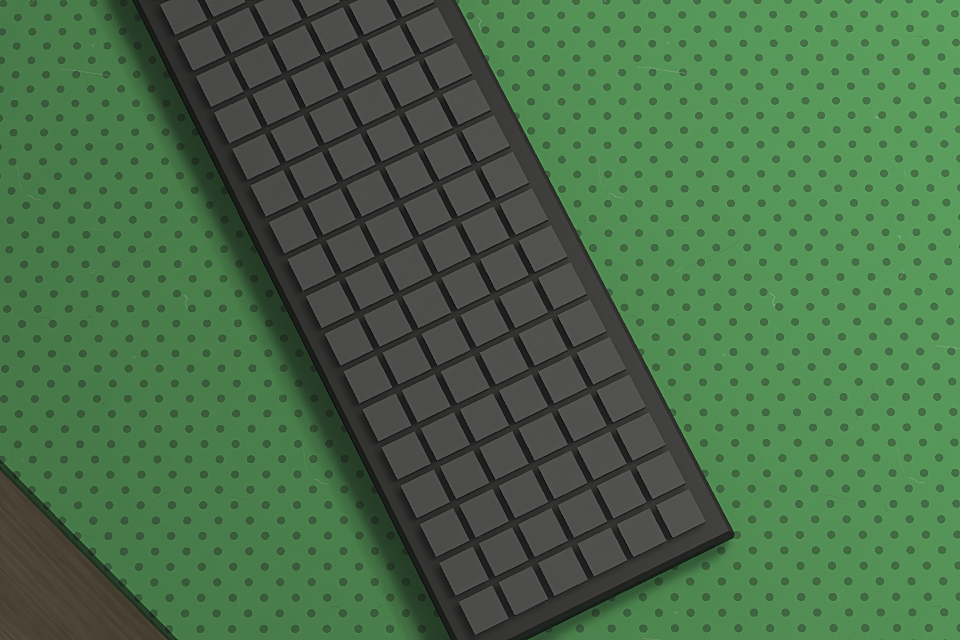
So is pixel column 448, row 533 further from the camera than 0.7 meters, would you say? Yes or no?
yes
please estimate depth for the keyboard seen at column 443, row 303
Roughly 1.57 meters from the viewpoint.
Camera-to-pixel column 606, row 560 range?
Pixel column 606, row 560 sits about 1.54 meters away.
